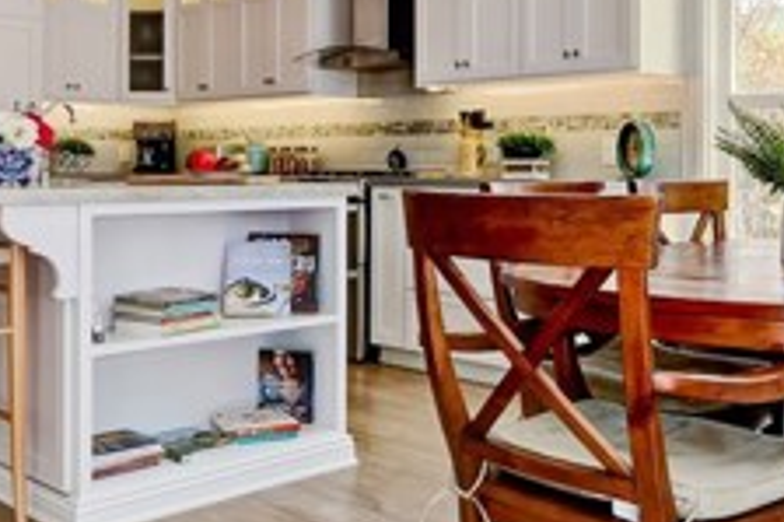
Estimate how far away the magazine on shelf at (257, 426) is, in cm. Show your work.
Edge pixels: (213, 426), (301, 421)
Physical size ≈ 27.1 cm
Apparent size = √((301 − 213)² + (426 − 421)²) = 88 px
Focal length ≈ 1050 px
Depth = focal length × physical size / apparent size = 1050 × 27.1 / 88 = 323.4 cm
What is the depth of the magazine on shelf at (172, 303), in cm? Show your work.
Edge pixels: (112, 303), (218, 303)
Physical size ≈ 30.5 cm
Apparent size = 218 − 112 = 106 px
Depth = focal length × physical size / apparent size = 1050 × 30.5 / 106 = 302.1 cm
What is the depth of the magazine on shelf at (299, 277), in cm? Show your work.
Edge pixels: (295, 231), (296, 313)
Physical size ≈ 26.2 cm
Apparent size = √((296 − 295)² + (313 − 231)²) = 82 px
Depth = focal length × physical size / apparent size = 1050 × 26.2 / 82 = 335.5 cm
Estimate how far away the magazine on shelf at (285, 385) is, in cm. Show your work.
Edge pixels: (297, 348), (297, 422)
Physical size ≈ 24.1 cm
Apparent size = 422 − 348 = 74 px
Depth = focal length × physical size / apparent size = 1050 × 24.1 / 74 = 342.0 cm
